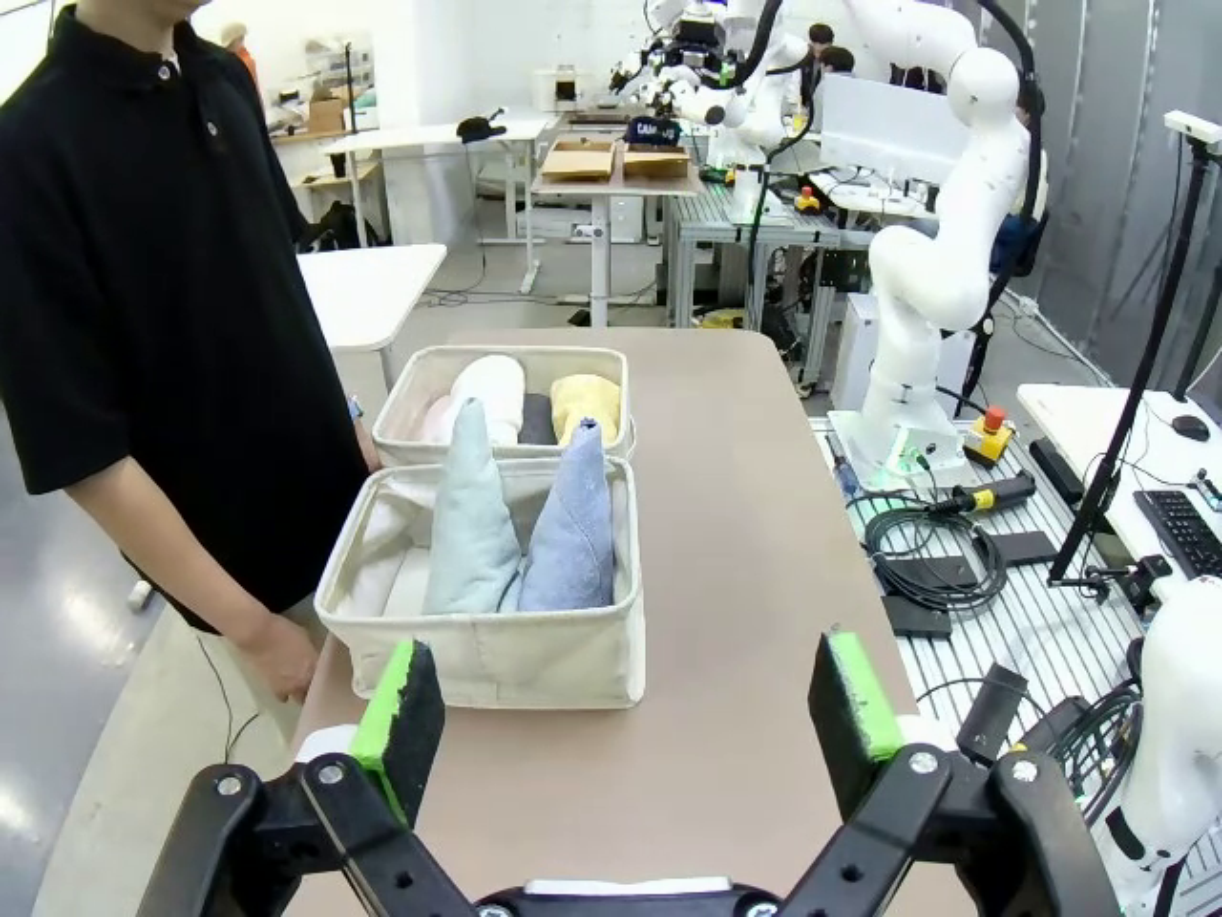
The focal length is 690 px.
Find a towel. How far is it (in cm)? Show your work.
Location: (579, 396)
Edges: (552, 410), (619, 410)
Apparent size = 619 − 552 = 67 px
Actual size ≈ 8.3 cm
Depth = focal length × actual size / apparent size = 690 × 8.3 / 67 = 85.5 cm
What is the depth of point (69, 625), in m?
1.664
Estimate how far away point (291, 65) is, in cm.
366.5
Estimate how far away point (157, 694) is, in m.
1.511
